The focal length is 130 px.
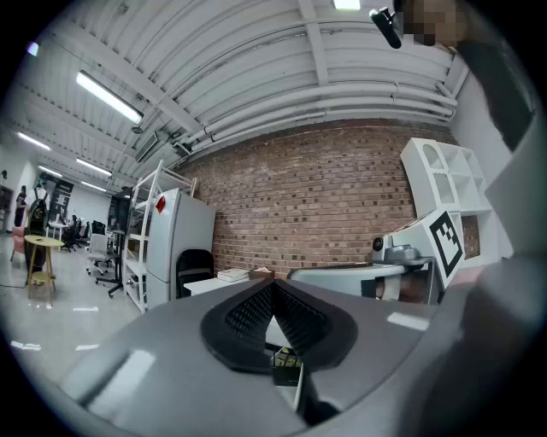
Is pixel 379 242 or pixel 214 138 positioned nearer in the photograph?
pixel 379 242

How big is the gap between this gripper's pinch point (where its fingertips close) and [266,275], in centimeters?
107.4

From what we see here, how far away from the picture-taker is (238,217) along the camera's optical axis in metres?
1.483

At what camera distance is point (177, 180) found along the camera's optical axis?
1576mm

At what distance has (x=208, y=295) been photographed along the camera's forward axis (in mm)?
74

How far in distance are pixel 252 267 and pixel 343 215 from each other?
1028 millimetres

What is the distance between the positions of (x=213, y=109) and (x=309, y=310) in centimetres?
247.6

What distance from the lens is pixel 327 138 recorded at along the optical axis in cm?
131.5

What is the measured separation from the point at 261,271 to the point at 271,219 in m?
0.525

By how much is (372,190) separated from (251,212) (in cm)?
126.0

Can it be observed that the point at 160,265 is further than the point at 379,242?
Yes

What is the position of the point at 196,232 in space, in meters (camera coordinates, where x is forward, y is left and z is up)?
(1.239, 0.805, -0.159)

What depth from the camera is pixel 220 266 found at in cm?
142.5

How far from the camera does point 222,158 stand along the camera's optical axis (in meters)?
1.859

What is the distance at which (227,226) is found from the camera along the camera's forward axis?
151.3cm

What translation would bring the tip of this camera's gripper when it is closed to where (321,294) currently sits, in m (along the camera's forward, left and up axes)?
(-0.032, -0.026, 0.000)

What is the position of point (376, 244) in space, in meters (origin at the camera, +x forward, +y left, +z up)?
(0.153, -0.148, -0.039)

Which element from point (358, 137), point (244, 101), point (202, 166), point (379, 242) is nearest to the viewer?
point (379, 242)

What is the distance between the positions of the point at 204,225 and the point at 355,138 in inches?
78.46

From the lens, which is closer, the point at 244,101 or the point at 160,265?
the point at 160,265

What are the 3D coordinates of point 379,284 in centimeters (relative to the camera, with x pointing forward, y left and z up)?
(9.1, -9.8, -6.2)

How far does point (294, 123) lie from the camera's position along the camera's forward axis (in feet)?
4.956

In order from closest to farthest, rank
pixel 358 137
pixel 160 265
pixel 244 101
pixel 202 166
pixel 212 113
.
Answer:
pixel 160 265 → pixel 358 137 → pixel 244 101 → pixel 212 113 → pixel 202 166

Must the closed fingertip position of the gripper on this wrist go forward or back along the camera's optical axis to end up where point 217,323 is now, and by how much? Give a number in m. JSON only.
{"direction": "back", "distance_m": 0.061}

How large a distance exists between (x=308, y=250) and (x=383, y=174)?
3.494 feet

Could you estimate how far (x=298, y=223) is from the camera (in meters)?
1.225

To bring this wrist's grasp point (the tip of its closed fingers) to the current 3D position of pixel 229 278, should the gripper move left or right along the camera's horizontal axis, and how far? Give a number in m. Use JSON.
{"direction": "left", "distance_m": 0.384}
